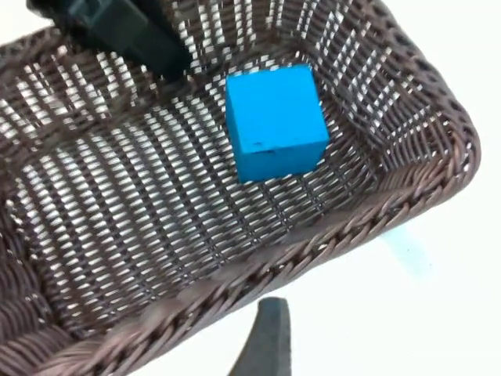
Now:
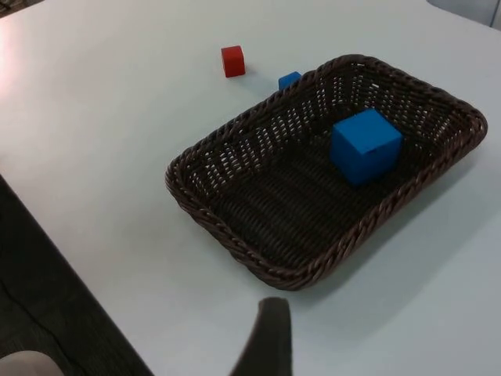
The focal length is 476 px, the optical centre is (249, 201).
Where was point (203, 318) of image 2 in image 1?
out of view
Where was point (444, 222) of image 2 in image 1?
out of view
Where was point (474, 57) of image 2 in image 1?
out of view
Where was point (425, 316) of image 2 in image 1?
out of view
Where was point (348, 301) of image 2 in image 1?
out of view
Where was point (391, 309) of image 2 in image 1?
out of view
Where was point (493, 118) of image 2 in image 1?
out of view
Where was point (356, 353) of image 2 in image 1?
out of view
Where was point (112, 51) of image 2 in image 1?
hidden
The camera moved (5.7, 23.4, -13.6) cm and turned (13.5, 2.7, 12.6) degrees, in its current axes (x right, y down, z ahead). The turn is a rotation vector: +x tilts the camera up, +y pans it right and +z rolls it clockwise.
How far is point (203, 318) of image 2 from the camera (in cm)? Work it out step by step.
Same point in image 1: out of view, so can't triangulate
Estimated depth ≈ 43.5 cm
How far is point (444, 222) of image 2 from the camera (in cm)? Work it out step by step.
Same point in image 1: out of view, so can't triangulate
Estimated depth ≈ 48.8 cm
